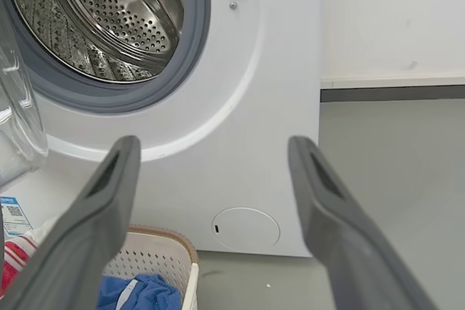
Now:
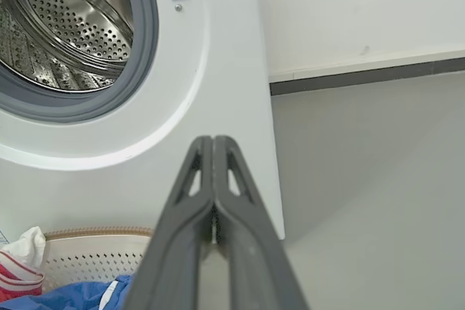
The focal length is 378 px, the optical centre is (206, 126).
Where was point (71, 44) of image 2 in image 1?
[110, 32]
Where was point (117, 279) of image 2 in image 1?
[136, 278]
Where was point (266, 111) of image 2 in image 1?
[315, 119]
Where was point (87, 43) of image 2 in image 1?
[126, 32]
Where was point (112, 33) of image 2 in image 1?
[152, 24]
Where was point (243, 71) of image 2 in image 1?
[294, 79]
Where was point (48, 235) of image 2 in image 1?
hidden
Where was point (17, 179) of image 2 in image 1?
[46, 165]
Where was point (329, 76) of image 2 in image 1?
[370, 89]
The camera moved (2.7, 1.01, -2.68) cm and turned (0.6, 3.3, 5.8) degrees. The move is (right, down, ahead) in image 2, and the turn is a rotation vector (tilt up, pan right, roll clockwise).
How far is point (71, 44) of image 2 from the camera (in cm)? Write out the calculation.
Match in image 1: (110, 32)
Lens distortion: small
Corrected for the turn = (110, 32) rotated by (-0.6, -3.3, -5.8) degrees = (78, 46)
Parallax in x = 78 - 71 = 7 px, too small to triangulate
Depth: about 91.3 cm
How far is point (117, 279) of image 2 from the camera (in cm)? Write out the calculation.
Match in image 1: (136, 278)
Lens distortion: small
Corrected for the turn = (136, 278) rotated by (-0.6, -3.3, -5.8) degrees = (129, 292)
Parallax in y = 292 - 279 = 13 px
Pixels from centre = 292 - 126 = 166 px
Depth = (focal length * move down - pixels from centre * move ahead) / parallax = (378 * 1.01 - 166 * (-2.68)) / 13 = (381.78 - (-444.88)) / 13 = 826.66 / 13 = 63.6 cm
